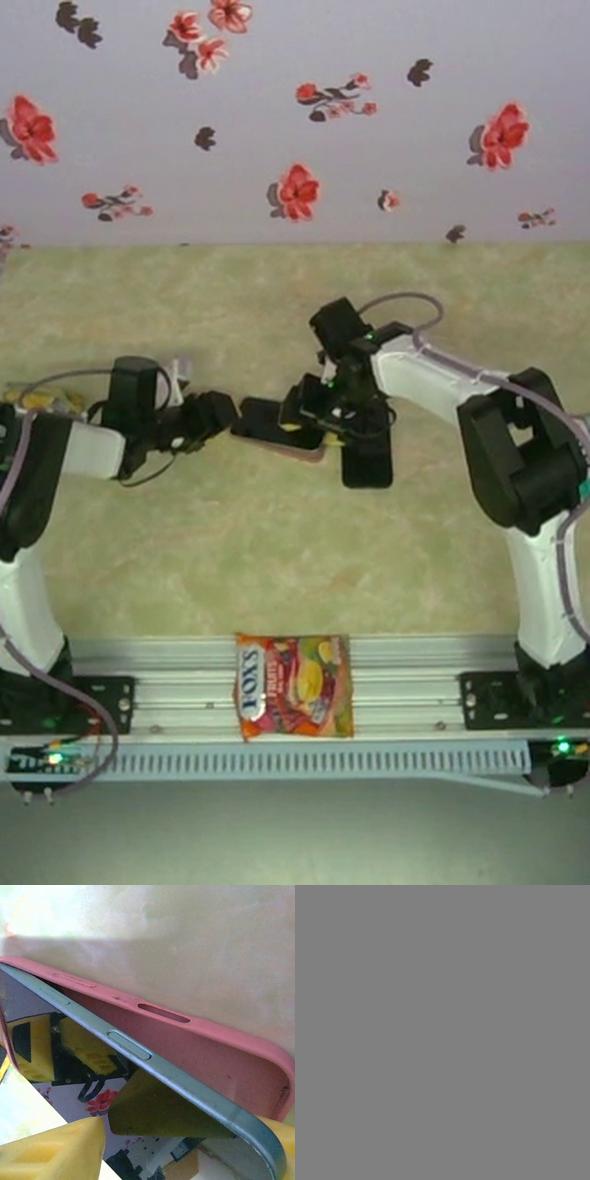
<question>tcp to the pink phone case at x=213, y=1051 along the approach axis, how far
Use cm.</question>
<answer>0.9</answer>
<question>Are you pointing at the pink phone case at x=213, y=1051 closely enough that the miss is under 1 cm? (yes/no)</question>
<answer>no</answer>
